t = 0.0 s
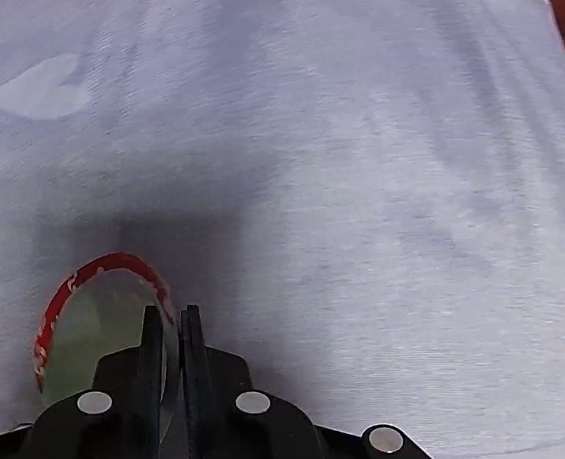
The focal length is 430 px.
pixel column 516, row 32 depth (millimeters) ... 192
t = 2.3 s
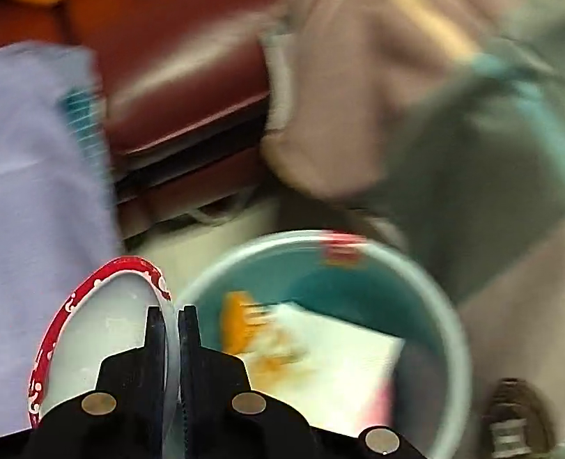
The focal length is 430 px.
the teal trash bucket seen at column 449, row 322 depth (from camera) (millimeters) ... 305
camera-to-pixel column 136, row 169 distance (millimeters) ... 563
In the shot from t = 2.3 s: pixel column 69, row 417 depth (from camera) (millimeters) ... 67
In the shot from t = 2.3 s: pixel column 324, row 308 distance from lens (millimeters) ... 412
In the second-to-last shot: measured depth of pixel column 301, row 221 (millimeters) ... 156
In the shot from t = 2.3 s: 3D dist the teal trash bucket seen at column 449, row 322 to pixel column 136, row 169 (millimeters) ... 447
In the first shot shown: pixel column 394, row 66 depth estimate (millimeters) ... 175
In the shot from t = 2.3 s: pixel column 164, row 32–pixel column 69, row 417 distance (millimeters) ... 577
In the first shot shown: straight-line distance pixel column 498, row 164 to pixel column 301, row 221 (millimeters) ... 94
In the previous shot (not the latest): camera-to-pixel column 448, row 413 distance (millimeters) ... 145
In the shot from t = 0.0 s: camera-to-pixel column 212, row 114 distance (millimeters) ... 164
